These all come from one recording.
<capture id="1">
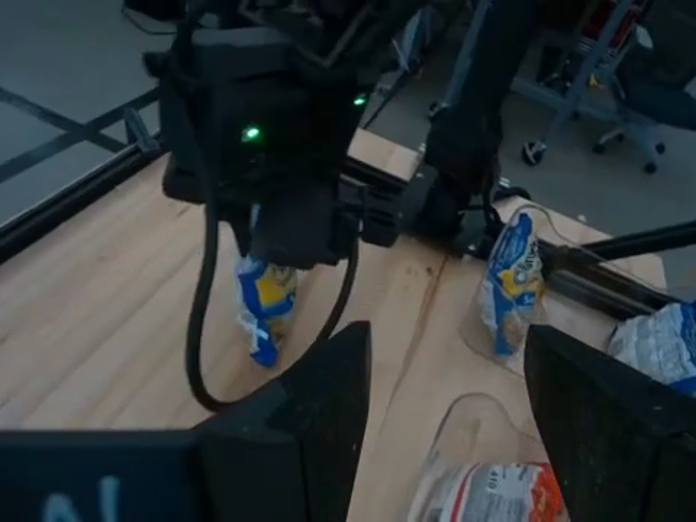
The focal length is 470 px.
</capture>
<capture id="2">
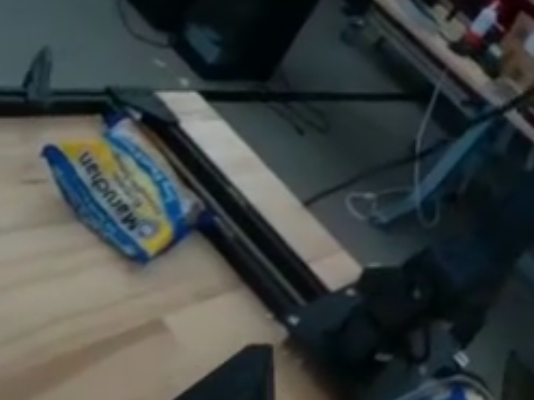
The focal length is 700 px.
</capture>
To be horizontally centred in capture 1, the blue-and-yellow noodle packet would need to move left.
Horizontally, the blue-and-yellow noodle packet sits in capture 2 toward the left.
